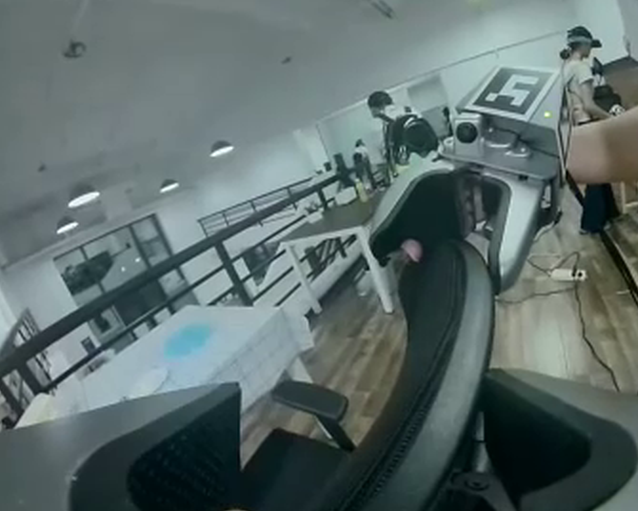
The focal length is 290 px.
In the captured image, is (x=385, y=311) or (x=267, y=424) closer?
(x=267, y=424)

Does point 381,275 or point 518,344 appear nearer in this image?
point 518,344

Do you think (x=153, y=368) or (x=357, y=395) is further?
(x=357, y=395)

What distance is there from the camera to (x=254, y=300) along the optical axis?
2.27 meters

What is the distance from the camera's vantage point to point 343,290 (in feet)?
8.93

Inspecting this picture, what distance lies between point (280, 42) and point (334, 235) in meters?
3.82

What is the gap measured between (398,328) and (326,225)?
962mm

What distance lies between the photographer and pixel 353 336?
6.581 ft

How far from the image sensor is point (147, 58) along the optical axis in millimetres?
2899

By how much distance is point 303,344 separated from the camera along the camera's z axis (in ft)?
3.71

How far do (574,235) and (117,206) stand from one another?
7.29 meters

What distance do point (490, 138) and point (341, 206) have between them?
2.41 metres

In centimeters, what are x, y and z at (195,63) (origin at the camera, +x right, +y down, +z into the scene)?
(-185.3, -271.7, 352.7)

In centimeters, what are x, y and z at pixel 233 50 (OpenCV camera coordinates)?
(-133.5, -299.0, 361.5)

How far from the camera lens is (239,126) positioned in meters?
5.56

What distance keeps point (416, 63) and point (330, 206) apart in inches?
137.85

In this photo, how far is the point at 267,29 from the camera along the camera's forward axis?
11.200 ft

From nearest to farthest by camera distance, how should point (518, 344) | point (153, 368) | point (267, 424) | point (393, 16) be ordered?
1. point (153, 368)
2. point (518, 344)
3. point (267, 424)
4. point (393, 16)

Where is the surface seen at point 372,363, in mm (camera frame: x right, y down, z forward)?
(313, 657, 1680)

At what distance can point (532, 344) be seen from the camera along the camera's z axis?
4.072 feet

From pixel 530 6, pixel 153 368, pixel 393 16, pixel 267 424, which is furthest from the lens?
pixel 393 16

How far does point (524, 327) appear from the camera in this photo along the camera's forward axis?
1361 millimetres

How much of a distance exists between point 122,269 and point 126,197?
1.67 metres
